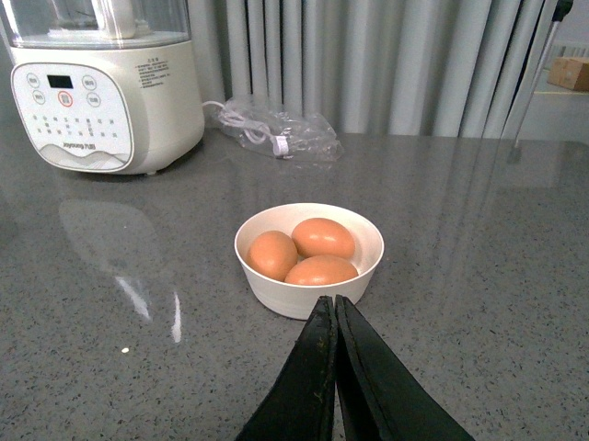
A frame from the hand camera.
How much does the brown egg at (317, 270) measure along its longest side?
0.050m.

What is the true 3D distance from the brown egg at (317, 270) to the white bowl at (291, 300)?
0.029m.

